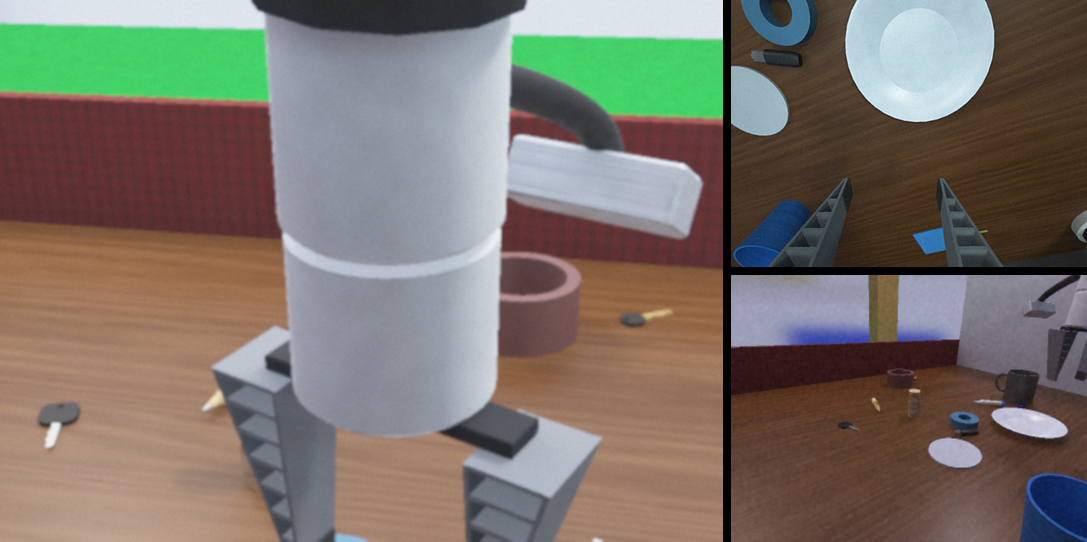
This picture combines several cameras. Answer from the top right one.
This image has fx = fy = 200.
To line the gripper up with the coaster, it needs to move 19.5 cm left.
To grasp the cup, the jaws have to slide left.
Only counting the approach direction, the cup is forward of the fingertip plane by 6.7 cm.
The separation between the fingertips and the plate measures 15.9 cm.
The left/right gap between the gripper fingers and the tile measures 6.1 cm right.
